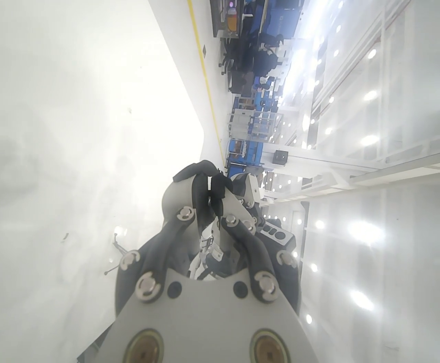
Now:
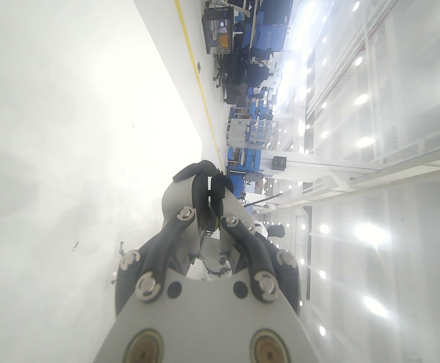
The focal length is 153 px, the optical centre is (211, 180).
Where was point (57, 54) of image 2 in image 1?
[39, 21]
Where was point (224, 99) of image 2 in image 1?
[229, 88]
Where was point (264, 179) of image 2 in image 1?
[264, 173]
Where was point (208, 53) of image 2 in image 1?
[215, 36]
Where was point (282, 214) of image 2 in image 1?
[280, 208]
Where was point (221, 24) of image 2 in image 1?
[230, 4]
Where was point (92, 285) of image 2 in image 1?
[84, 277]
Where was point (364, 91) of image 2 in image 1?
[374, 87]
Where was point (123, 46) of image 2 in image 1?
[120, 18]
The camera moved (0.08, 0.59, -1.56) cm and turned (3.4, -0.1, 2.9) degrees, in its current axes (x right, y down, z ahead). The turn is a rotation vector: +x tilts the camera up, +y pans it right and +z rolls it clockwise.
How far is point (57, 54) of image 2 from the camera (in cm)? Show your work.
Match in image 1: (39, 21)
Lens distortion: small
Without the rotation = (39, 21) rotated by (-3.4, 0.1, -2.9) degrees = (42, 47)
Disparity in x = 42 - 57 = -15 px
Pixels from centre = 42 - 211 = -169 px
Depth = (focal length × move right - pixels from centre × move ahead) / disparity = (153 × 0.08 - (-169) × (-1.56)) / (-15) = (12.24 - 263.64) / (-15) = -251.4 / (-15) = 16.8 cm
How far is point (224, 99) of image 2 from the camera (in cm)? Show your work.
Match in image 1: (229, 88)
Lens distortion: small
Without the rotation = (229, 88) rotated by (-3.4, 0.1, -2.9) degrees = (224, 99)
Disparity in x = 224 - 224 = 0 px, too small to triangulate
Depth by eye ≈ 438.1 cm
